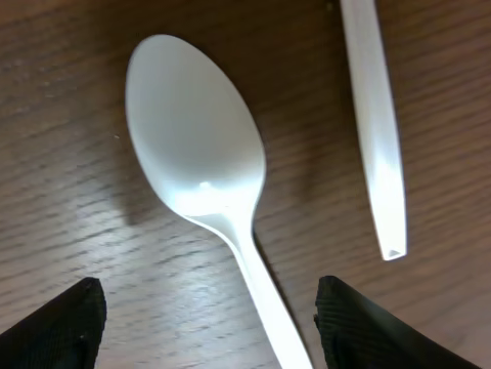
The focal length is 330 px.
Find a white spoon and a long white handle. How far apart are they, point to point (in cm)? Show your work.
White spoon: at (197, 144), depth ≈ 9.8 cm
Long white handle: at (369, 80), depth ≈ 9.8 cm
Gap in the image plane ≈ 5.4 cm
Depth gap = 9.8 − 9.8 = 0.0 cm
Total distance = √(gap in the image plane² + depth gap²) = √(5.4² + 0.0²) = 5.4 cm
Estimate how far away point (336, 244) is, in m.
0.123
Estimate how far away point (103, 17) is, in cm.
9.2
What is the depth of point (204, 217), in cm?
10.9
